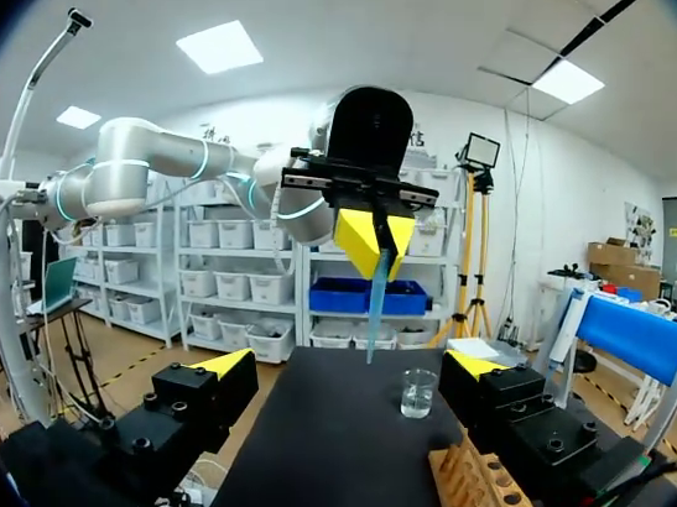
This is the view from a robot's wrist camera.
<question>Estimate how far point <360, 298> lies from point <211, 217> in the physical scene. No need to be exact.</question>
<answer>1.8 m</answer>
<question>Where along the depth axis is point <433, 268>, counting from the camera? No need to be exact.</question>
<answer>2.3 m</answer>
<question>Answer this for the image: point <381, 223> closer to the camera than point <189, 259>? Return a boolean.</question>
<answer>true</answer>
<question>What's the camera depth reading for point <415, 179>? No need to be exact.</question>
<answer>1.8 m</answer>
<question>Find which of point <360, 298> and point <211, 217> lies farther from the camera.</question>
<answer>point <211, 217></answer>
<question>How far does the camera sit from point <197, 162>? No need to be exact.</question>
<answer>0.5 m</answer>
